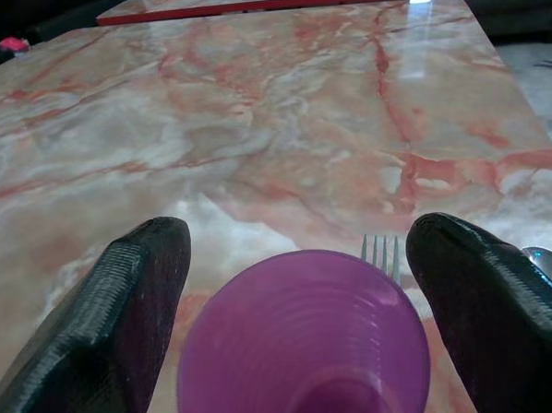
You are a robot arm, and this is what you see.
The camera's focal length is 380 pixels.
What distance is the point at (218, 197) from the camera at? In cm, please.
31.2 cm or so.
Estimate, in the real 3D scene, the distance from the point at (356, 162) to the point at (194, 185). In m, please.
Estimated: 0.143 m.
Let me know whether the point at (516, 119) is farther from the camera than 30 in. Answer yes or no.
no
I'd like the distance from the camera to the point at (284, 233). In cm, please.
The camera is 27.1 cm from the point at (284, 233).
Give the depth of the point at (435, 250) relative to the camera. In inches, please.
The point at (435, 250) sits about 3.6 in away.
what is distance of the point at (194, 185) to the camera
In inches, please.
Its depth is about 13.0 in.
